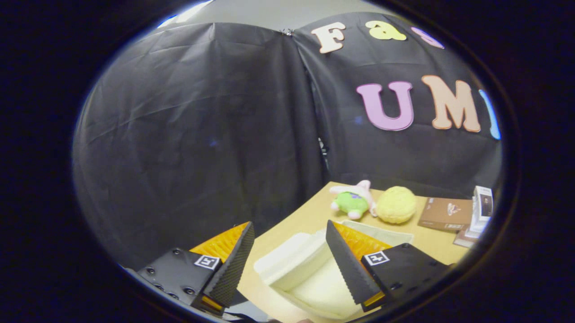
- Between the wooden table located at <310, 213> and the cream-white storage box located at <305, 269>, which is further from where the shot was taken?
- the wooden table
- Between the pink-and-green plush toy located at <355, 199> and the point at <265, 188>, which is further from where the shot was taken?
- the point at <265, 188>
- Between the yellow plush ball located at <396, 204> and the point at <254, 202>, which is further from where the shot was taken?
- the point at <254, 202>
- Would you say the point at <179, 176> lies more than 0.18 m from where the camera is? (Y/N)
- Y
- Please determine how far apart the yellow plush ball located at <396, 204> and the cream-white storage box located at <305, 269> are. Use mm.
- around 383 mm
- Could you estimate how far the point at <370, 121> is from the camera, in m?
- around 0.726 m
